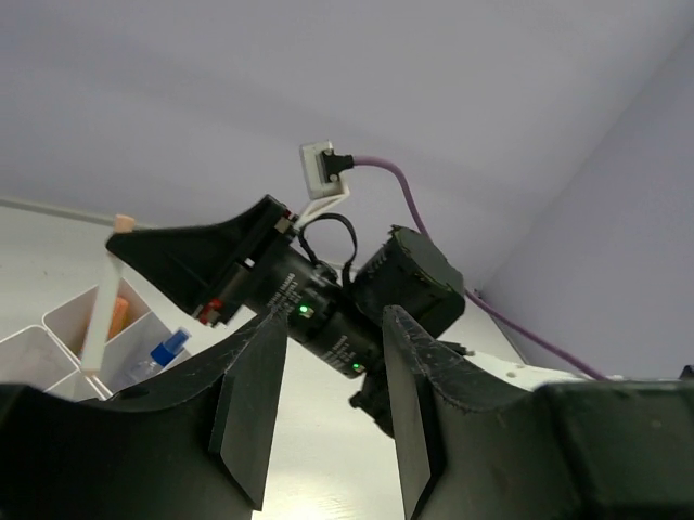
farther from camera: the spot at pixel column 392, row 94 than the spot at pixel column 505, row 367? Yes
distance from camera to the spot at pixel column 348, row 382? Give it in m. 0.656 m
Need depth of the spot at pixel column 322, row 332 from the camera. Give it in m. 0.302 m
Work out how far the spot at pixel column 258, row 233 is from the camera's viewpoint. Give it in m. 0.283 m
Tell me the distance between the camera and the spot at pixel column 165, row 54. Give it in m. 0.598 m
Could you estimate how far the spot at pixel column 36, row 157 is from the camera? Give it in m. 0.630 m
What's the 3D distance the spot at pixel column 36, row 157 to the spot at pixel column 348, row 382? Give it in m. 0.582 m
